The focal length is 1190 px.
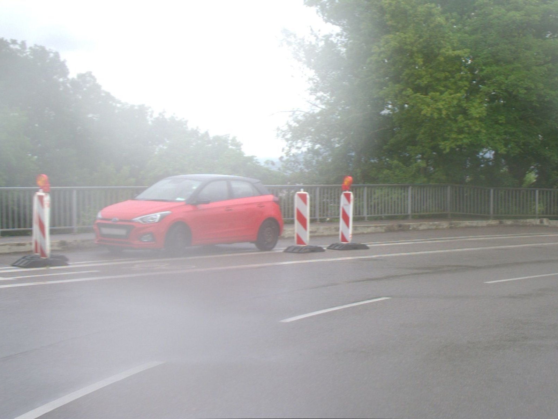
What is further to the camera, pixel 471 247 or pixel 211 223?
pixel 471 247

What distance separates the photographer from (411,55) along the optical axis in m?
35.9

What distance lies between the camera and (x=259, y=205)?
2312 centimetres

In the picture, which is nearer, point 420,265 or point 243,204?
point 420,265

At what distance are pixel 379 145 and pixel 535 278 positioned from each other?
74.5 ft

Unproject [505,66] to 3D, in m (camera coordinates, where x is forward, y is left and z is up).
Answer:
(34.97, -6.65, 4.17)

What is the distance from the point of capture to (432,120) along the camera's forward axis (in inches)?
1349

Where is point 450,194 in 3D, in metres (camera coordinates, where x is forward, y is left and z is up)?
(35.73, -5.14, 0.44)

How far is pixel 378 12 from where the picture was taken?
45962mm

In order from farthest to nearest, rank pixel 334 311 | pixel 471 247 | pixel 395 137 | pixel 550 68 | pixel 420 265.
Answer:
pixel 395 137, pixel 550 68, pixel 471 247, pixel 420 265, pixel 334 311

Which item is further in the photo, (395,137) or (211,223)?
(395,137)

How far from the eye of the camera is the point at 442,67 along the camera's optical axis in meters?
35.2

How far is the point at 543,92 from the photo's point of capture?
34470 mm

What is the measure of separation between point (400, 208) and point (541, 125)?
10.2 metres

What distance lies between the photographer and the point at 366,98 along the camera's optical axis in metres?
40.2

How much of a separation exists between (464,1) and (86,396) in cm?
3230

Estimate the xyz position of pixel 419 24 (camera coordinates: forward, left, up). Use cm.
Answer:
(3506, -414, 539)

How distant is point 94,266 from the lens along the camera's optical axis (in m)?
19.4

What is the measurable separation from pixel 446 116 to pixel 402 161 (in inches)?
250

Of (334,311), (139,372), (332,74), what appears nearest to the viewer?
(139,372)

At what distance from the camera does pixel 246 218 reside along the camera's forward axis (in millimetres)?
22711

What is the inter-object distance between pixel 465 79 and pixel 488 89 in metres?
2.57

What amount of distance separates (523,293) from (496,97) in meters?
19.2
